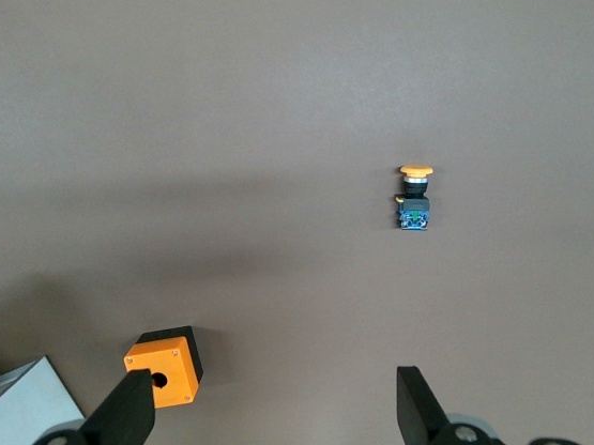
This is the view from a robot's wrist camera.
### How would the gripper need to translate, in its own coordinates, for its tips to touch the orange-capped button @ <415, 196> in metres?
right: 0.152, up: 0.054, forward: 0.347

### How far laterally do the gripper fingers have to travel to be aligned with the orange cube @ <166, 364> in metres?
left: 0.154

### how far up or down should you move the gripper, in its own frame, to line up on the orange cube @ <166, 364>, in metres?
down: 0.153

